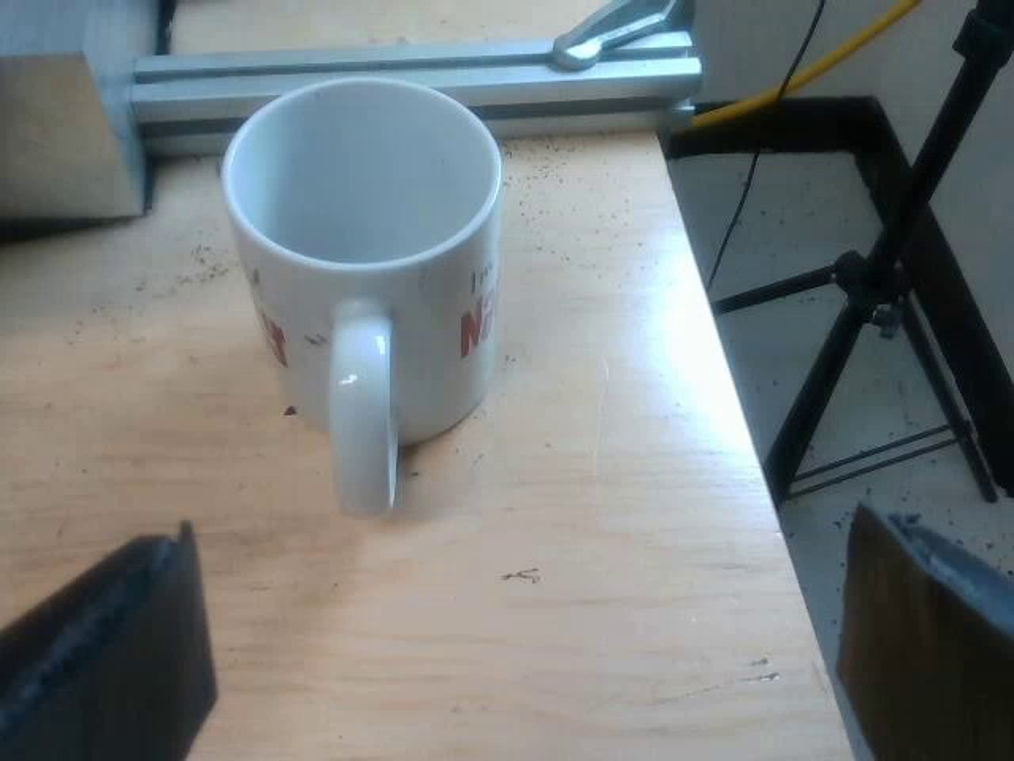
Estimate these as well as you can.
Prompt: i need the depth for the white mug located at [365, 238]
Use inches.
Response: Looks like 14.1 in.

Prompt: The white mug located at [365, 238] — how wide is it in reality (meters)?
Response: 0.075 m or so.

